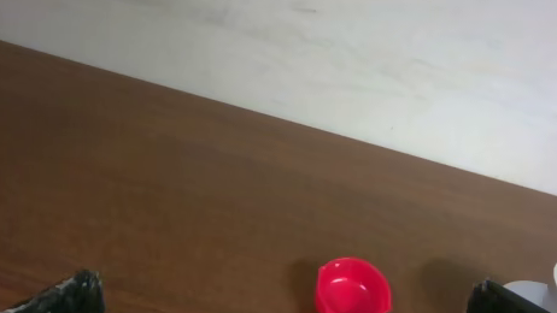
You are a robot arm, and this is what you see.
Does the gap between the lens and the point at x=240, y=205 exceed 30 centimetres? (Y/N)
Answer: Y.
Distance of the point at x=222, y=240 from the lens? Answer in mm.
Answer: 352
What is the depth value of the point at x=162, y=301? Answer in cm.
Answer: 28.3
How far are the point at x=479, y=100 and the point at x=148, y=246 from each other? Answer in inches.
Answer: 20.0
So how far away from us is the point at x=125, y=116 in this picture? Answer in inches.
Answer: 19.9
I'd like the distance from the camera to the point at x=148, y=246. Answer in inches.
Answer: 12.8
